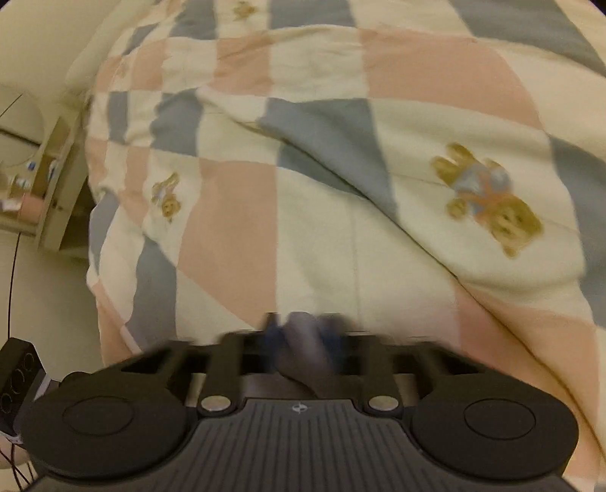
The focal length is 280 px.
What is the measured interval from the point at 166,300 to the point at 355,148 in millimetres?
221

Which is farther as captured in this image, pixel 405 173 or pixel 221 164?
pixel 221 164

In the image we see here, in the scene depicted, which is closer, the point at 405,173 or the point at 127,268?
the point at 405,173

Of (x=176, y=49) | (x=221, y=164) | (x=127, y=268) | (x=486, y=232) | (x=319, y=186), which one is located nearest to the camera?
(x=486, y=232)

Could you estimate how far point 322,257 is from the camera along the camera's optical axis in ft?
0.62

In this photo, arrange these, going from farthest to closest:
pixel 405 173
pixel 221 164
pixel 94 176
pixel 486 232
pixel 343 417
pixel 94 176 > pixel 221 164 > pixel 405 173 > pixel 486 232 > pixel 343 417

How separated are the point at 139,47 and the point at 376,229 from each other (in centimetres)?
68.0

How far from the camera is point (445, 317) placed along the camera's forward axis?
14.8 cm

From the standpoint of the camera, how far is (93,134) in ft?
1.73

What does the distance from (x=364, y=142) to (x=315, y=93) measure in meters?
0.09

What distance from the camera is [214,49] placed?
35.9cm

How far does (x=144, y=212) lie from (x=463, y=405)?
0.37m

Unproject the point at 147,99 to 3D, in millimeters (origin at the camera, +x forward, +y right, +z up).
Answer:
(403, -280, 283)

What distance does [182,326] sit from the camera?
0.24m

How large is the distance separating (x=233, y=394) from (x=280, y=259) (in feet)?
0.48

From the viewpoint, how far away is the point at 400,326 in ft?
0.52

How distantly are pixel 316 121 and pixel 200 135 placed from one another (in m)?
0.16

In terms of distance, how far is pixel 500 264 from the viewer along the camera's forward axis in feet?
0.44

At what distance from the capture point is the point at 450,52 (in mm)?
156

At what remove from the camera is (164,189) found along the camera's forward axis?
30.9 cm

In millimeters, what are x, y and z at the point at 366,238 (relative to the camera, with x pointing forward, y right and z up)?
(180, 42, 10)

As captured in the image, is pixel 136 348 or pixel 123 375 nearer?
pixel 123 375

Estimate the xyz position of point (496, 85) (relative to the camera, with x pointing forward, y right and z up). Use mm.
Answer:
(131, 134, 116)
